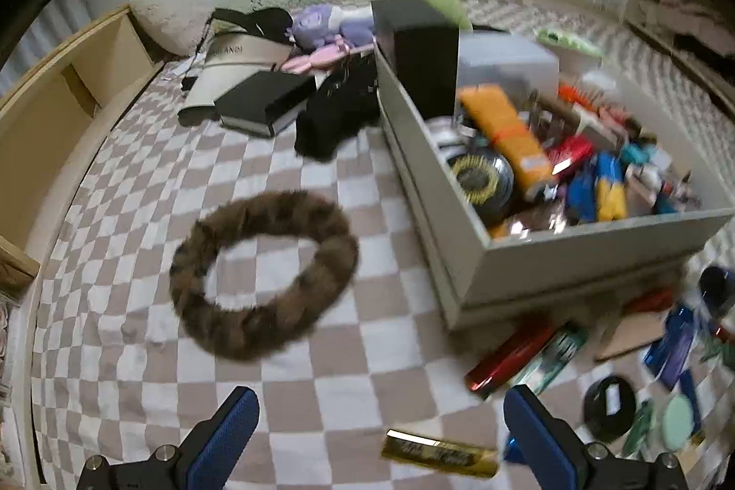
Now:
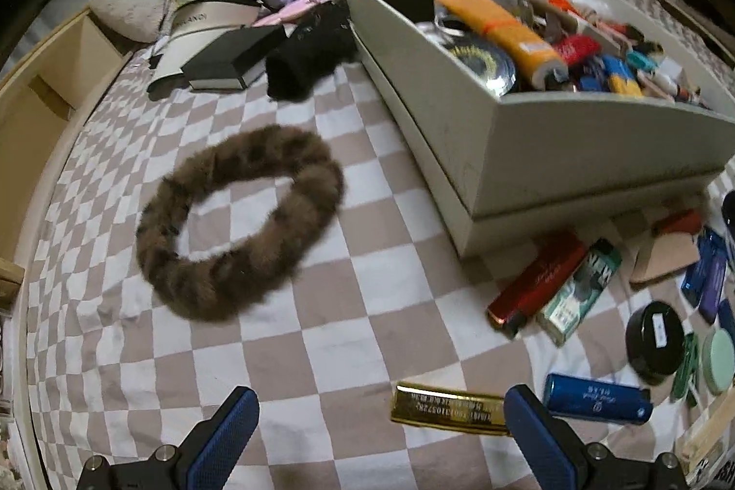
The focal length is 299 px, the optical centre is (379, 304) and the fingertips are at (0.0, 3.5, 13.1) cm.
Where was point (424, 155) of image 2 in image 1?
[428, 238]
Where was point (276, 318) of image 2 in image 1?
[293, 366]
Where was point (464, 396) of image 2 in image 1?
[440, 442]
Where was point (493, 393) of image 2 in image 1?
[463, 442]
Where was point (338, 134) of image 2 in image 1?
[356, 204]
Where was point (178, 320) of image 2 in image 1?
[204, 354]
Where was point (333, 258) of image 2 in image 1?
[344, 322]
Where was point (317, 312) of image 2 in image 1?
[327, 365]
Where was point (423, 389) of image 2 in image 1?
[409, 435]
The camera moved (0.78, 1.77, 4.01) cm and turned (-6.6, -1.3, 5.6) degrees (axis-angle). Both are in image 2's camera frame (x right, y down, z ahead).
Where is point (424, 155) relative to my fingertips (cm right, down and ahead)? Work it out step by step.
Match in image 1: (428, 238)
Lens distortion: too large to triangulate
Estimated depth ≈ 16.6 cm
Right of the camera ≈ 2.8 cm
Down from the camera ≈ -9.2 cm
Offset = (right, down, depth) − fingertips = (2.8, -9.2, 16.6) − (0.0, 3.5, 13.1) = (2.8, -12.7, 3.5) cm
Between the fingers? no
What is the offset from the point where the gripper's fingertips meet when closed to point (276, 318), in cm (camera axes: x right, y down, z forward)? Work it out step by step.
Match in image 1: (293, 366)
Lens distortion: small
Without the rotation = (293, 366) rotated by (6.6, 1.3, -5.6) degrees = (306, 338)
Disparity in x = 306 − 276 = 30 px
Pixels from centre = 306 − 379 = -73 px
Depth = (focal length × move right − pixels from centre × move ahead) / disparity = (299 × 0.78 − (-73) × 4.01) / 30 = (233.22 − (-292.73)) / 30 = 525.95 / 30 = 17.5 cm
Right of the camera ≈ -6.3 cm
Down from the camera ≈ 0.9 cm
Offset = (right, down, depth) − fingertips = (-6.3, 0.9, 17.5) − (0.0, 3.5, 13.1) = (-6.3, -2.6, 4.4) cm
Between the fingers? no
